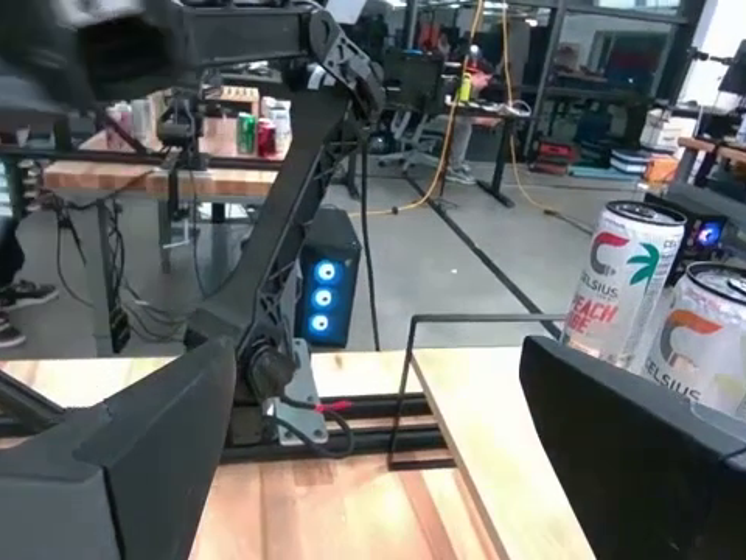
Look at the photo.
1. After mirroring the image left-to-right, is the dark lid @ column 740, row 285 on the left or right side?
Left
2. In standard image coordinates, is the x value of the dark lid greater than half the image width?
Yes
